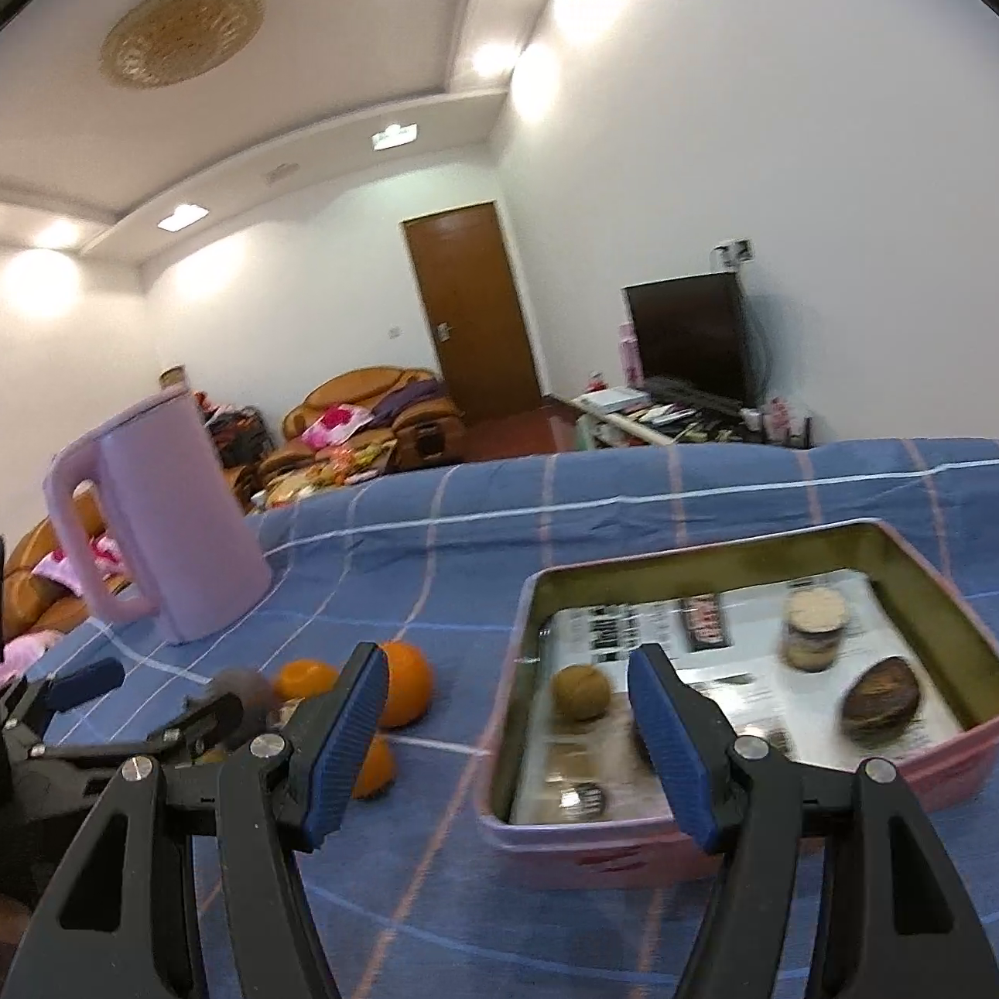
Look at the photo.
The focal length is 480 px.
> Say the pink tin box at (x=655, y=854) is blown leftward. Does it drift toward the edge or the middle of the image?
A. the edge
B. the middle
B.
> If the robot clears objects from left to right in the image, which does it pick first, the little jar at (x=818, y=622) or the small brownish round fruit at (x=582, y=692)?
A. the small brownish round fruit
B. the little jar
A.
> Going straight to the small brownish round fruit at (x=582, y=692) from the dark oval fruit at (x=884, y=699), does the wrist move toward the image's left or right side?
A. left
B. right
A.
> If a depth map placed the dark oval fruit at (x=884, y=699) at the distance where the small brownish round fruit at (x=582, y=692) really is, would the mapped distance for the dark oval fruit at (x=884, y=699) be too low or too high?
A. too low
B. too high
B.
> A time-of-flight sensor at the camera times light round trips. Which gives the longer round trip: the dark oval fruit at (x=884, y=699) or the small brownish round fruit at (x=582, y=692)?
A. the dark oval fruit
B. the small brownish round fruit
B.
